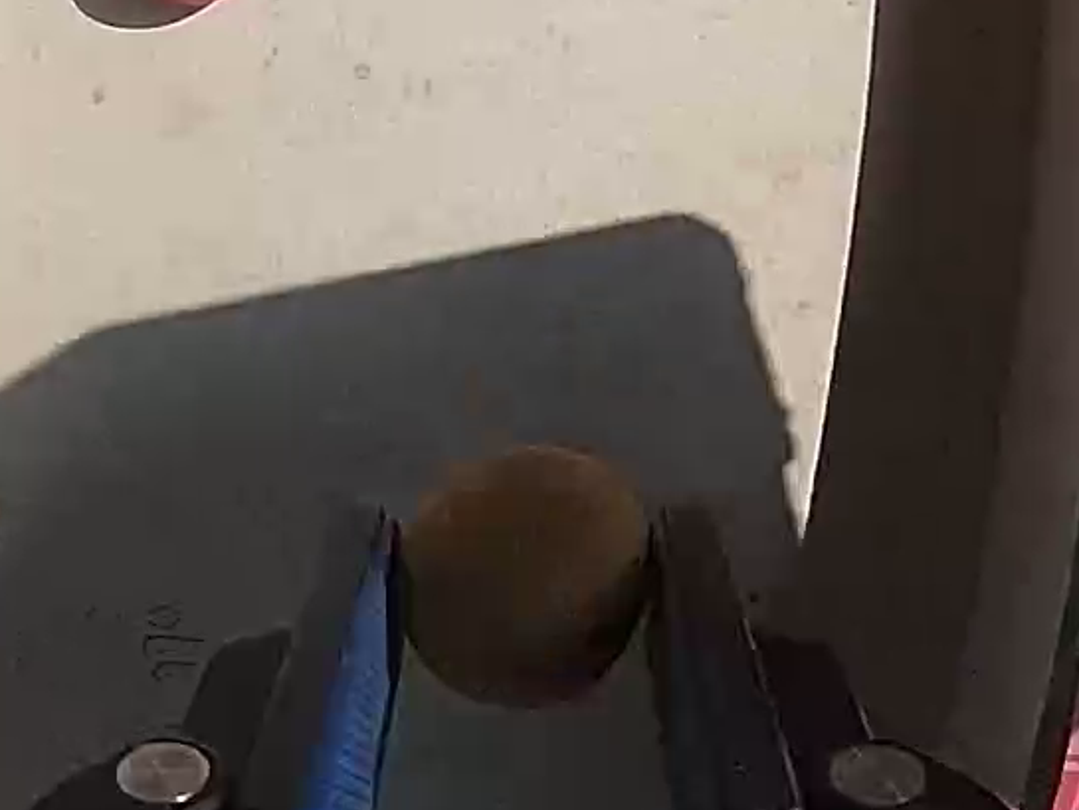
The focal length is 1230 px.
Since the brownish fruit near x=529, y=541 won't move, the shallow white rectangular tray near x=22, y=317 must go to the right in the image to meet it.
The vertical direction in the picture that takes the brownish fruit near x=529, y=541 to the shallow white rectangular tray near x=22, y=317 is up.
Pushing the brownish fruit near x=529, y=541 to the shallow white rectangular tray near x=22, y=317 moves it, in depth from the camera, farther
